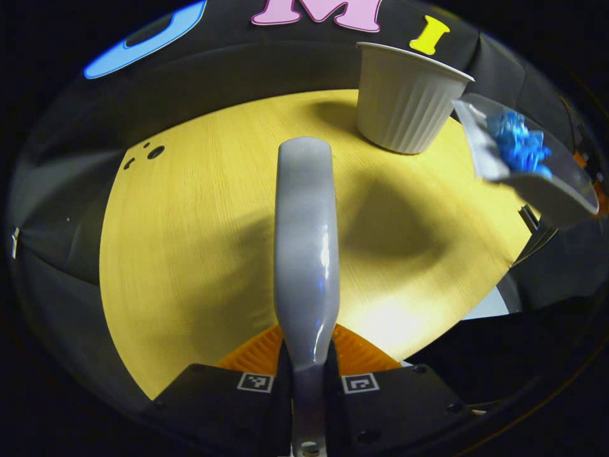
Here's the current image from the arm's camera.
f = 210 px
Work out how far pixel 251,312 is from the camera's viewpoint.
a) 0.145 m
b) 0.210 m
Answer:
b) 0.210 m
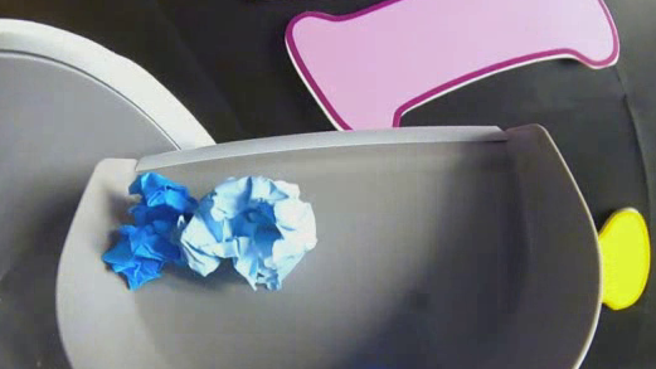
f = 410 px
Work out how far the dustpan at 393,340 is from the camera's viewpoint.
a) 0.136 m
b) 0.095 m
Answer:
a) 0.136 m
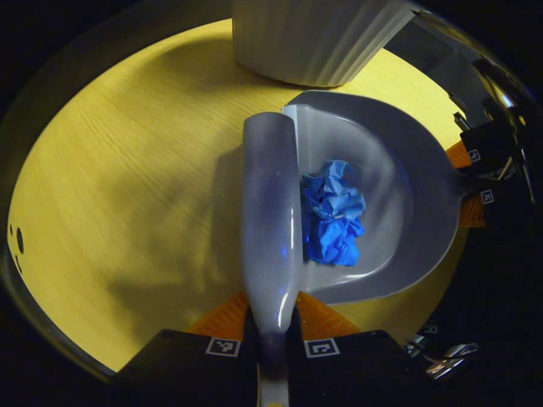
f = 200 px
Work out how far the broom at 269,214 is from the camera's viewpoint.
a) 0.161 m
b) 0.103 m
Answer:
b) 0.103 m
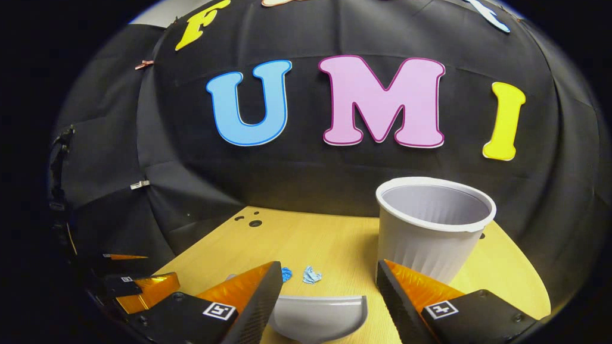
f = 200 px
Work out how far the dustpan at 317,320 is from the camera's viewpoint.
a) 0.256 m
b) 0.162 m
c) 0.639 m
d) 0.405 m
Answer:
a) 0.256 m
